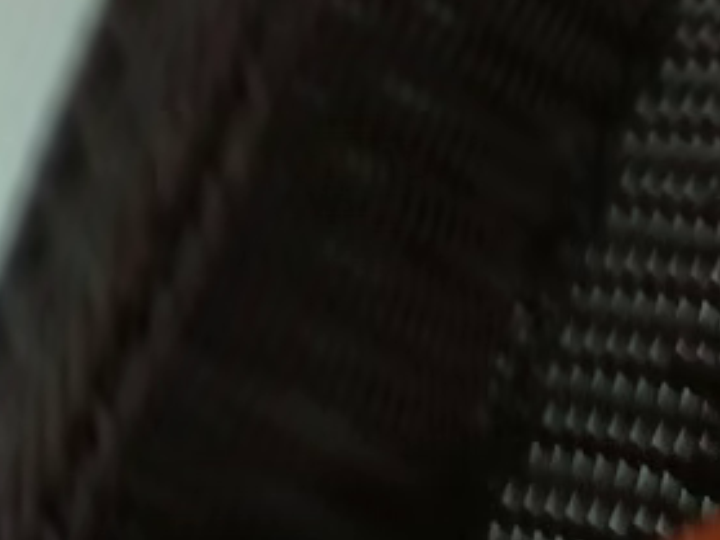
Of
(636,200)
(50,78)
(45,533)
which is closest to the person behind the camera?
(45,533)

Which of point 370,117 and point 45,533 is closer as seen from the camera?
point 45,533

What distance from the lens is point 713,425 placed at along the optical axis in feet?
1.220

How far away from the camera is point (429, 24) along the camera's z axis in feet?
1.250

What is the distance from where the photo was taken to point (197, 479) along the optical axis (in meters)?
0.349

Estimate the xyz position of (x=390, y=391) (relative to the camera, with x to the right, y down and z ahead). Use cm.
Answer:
(0.8, 3.0, 38.2)

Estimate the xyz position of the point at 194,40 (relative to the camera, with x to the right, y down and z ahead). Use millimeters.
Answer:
(-25, -35, 245)

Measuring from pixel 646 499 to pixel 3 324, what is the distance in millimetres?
161

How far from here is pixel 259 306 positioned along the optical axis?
35.7cm

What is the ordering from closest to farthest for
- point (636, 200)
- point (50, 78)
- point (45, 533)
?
point (45, 533) < point (50, 78) < point (636, 200)

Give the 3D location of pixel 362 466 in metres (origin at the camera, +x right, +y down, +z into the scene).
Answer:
(0.001, 0.048, 0.377)

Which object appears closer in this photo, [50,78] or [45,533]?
[45,533]

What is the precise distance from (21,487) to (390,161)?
0.568 feet

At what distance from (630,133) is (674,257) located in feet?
0.122

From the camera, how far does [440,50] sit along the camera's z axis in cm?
38.4

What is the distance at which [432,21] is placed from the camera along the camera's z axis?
381 mm

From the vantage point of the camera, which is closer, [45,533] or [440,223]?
[45,533]

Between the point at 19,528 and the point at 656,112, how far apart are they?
0.236 meters

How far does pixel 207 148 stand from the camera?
0.238m

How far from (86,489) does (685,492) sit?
0.609ft

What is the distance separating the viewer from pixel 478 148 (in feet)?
1.290

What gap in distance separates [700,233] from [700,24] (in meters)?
0.056

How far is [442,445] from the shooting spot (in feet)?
1.285
